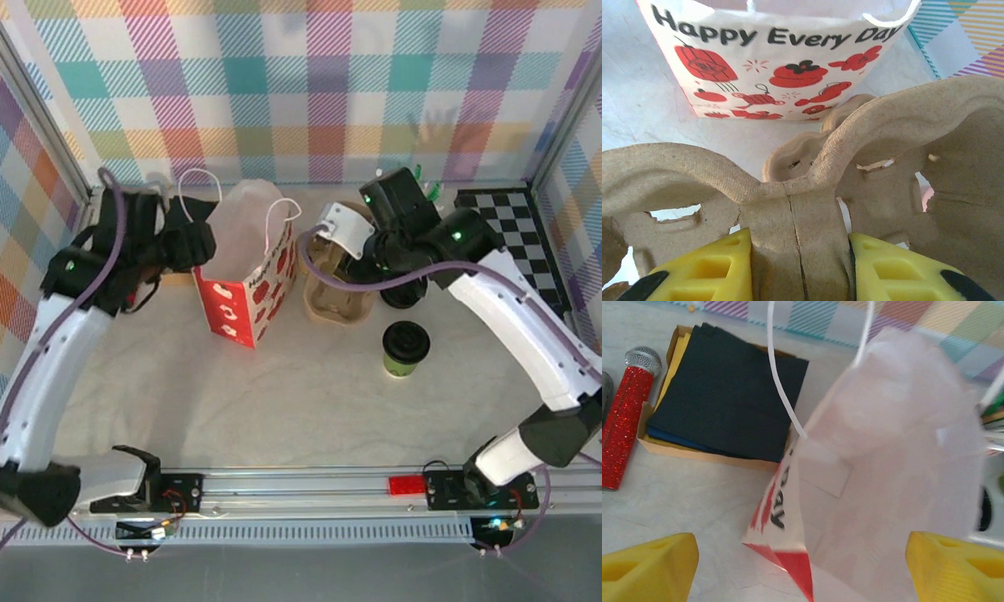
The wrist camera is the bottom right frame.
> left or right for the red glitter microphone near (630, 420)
left
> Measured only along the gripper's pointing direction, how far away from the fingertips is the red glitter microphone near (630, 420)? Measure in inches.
10.5in
